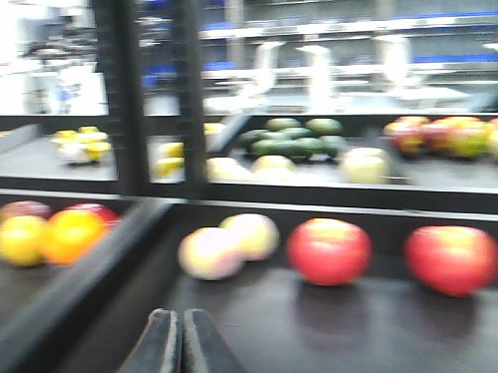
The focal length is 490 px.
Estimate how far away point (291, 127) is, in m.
1.461
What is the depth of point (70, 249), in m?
0.745
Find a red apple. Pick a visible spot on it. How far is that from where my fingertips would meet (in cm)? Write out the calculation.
Where the fingertips would meet: pixel (178, 348), depth ≈ 12.0 cm
Red apple: pixel (328, 249), depth ≈ 65.3 cm
Ahead = object depth - fingertip depth = 65.3 - 12.0 = 53.3 cm
Right of the fingertips ≈ 19.9 cm
Down from the fingertips ≈ 0.3 cm
Straight-line distance = √(ahead² + right² + down²) = √(53.3² + 19.9² + 0.3²) = 56.9 cm
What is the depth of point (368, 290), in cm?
67.8
